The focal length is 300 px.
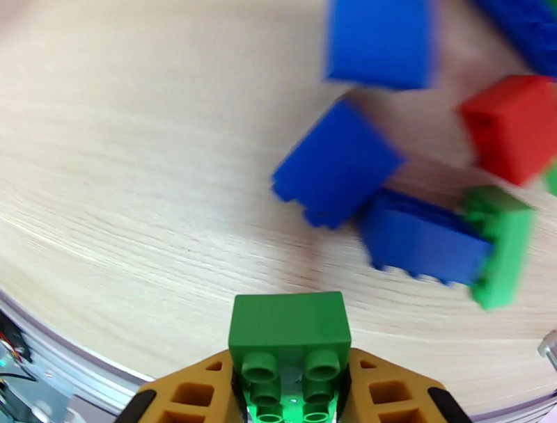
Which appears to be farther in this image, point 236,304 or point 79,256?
point 79,256

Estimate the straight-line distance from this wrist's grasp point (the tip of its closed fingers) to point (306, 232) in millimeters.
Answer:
57

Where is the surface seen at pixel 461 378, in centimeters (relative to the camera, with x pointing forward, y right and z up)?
(16.7, 13.4, -12.3)

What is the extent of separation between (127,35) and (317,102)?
0.304 ft

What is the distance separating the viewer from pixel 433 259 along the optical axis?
94 mm

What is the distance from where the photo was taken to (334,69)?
0.238ft

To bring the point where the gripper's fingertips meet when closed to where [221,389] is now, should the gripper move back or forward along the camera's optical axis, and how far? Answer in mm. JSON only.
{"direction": "back", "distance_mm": 25}

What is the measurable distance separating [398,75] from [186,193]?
96mm

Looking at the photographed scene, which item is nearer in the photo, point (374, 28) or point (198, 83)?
point (374, 28)

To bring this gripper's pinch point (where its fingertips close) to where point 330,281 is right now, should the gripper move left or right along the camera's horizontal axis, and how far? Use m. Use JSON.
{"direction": "right", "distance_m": 0.018}

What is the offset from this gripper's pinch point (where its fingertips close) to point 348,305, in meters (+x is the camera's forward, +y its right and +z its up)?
(0.050, 0.028, 0.006)

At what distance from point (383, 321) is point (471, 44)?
0.475 feet

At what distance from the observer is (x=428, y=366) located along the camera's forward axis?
15.9 cm

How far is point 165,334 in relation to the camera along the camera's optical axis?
6.25 inches

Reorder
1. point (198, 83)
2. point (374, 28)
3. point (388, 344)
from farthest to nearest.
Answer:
1. point (388, 344)
2. point (198, 83)
3. point (374, 28)

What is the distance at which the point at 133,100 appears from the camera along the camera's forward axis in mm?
107

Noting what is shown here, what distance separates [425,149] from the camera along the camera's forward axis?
109 millimetres

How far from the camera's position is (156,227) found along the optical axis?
0.130 m

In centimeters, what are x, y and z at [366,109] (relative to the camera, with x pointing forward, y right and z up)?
(10.5, 3.1, 4.2)

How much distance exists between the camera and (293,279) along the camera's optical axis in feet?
0.446

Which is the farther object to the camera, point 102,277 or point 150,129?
point 102,277

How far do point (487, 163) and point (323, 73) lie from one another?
0.257 ft

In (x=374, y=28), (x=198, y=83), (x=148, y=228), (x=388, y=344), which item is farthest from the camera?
(x=388, y=344)

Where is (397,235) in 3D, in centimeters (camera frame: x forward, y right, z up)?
(9.1, 3.6, -0.5)

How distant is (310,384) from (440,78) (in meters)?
0.120

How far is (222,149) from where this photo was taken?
0.374 feet

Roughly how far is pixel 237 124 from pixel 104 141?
0.068m
